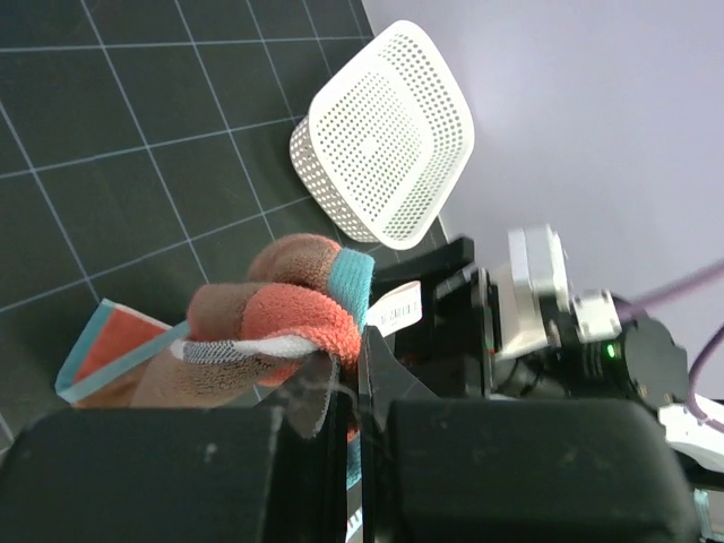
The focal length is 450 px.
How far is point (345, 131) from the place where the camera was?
2.205ft

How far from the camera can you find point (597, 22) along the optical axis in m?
0.615

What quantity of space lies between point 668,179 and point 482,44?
0.354m

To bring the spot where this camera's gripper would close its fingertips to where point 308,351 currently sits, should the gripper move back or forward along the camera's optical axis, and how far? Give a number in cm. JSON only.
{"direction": "back", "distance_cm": 3.6}

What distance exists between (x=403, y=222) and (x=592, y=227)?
329 mm

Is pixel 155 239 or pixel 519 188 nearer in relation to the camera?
pixel 155 239

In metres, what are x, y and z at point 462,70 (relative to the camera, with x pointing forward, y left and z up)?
(0.761, -0.171, 0.350)

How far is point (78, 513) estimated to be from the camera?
0.096 ft

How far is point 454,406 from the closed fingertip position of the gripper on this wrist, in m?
0.116

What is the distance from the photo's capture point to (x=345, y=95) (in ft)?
2.239

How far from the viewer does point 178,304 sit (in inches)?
18.75

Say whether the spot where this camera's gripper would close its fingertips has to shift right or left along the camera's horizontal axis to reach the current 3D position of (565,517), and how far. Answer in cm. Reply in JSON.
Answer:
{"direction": "right", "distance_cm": 1.7}

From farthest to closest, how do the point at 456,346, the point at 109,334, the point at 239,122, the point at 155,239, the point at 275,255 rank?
the point at 239,122 > the point at 155,239 > the point at 109,334 > the point at 456,346 > the point at 275,255

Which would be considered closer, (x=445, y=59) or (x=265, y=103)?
(x=265, y=103)

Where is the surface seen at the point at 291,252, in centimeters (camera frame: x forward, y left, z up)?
(14.2, 2.3, 0.7)

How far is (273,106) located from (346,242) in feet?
0.693

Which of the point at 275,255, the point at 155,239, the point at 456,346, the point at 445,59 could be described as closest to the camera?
the point at 275,255

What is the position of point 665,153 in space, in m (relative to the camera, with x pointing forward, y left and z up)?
(0.627, -0.432, 0.172)

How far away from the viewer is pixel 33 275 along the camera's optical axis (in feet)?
1.285

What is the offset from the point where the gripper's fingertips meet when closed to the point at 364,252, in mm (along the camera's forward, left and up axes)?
(525, -6, 50)

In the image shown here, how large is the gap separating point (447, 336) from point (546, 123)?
0.559 meters

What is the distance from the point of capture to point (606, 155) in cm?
67.7

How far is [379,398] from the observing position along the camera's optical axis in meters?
0.081

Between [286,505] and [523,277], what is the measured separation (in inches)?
8.36

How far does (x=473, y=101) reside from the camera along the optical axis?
77.2 centimetres

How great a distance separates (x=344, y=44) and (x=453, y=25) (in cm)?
19.2
